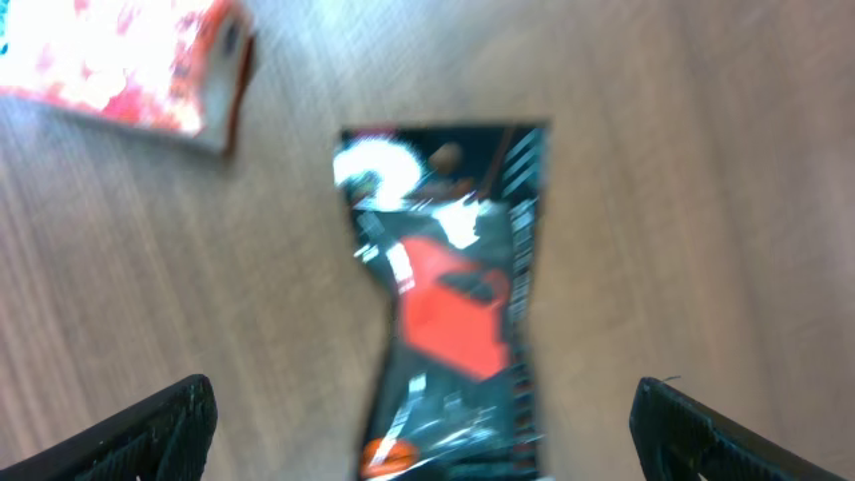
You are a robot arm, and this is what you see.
Is the gripper's left side, from the camera's view, the side facing the small red packet at (135, 62)?
Answer:
Yes.
Would it be a mistake to describe the small red packet at (135, 62) as being to the left of the glossy black pouch at (441, 185) in this photo?
Answer:
No.
If the robot must leave behind whichever item appears nearer the bottom of the photo, which of the small red packet at (135, 62) or the glossy black pouch at (441, 185) does it take?
Answer:
The small red packet.
